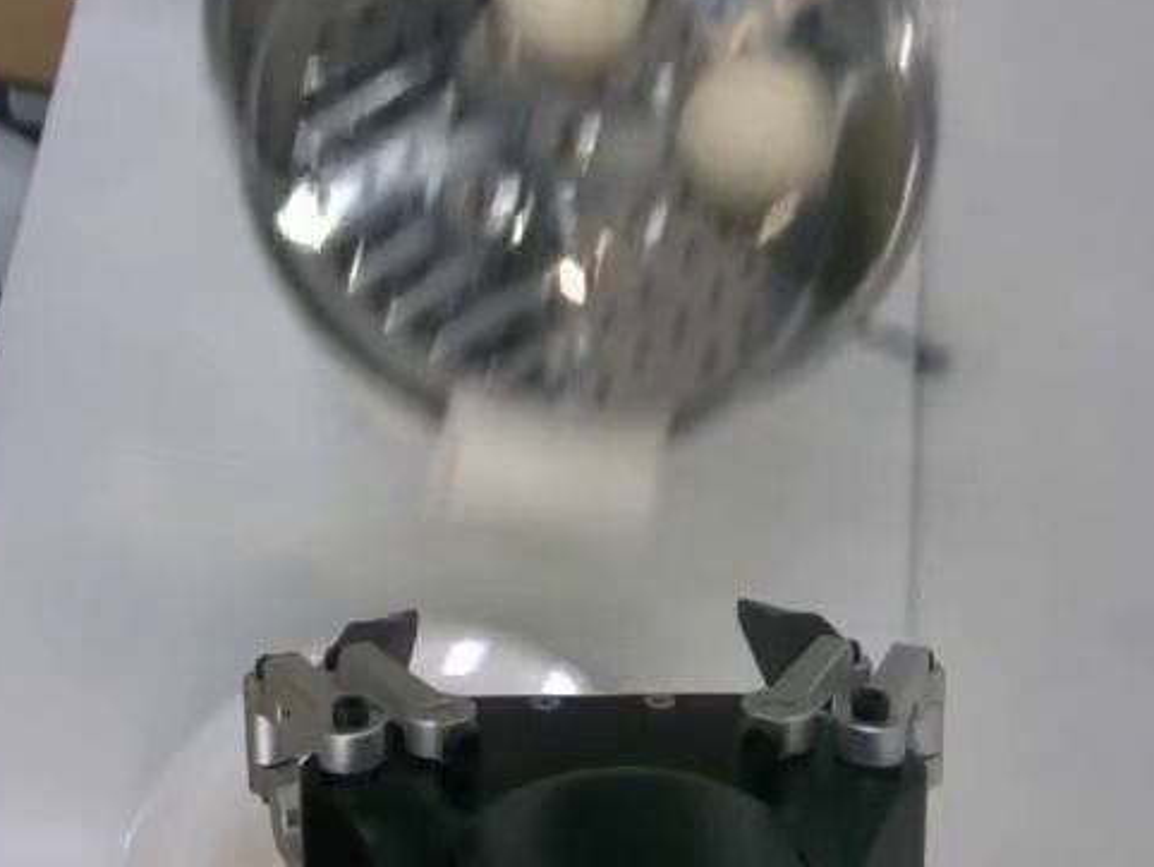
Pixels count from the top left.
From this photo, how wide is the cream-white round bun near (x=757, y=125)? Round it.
I'd say 7 centimeters.

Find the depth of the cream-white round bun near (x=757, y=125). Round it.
36 centimeters.

